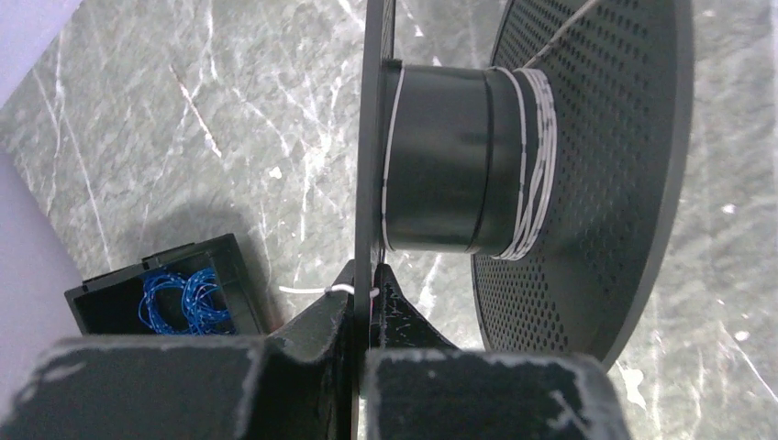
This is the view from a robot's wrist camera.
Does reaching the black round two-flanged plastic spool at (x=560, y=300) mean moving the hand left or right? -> Right
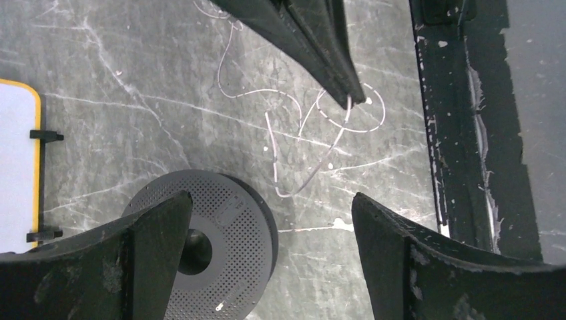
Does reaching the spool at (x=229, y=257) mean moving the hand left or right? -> Left
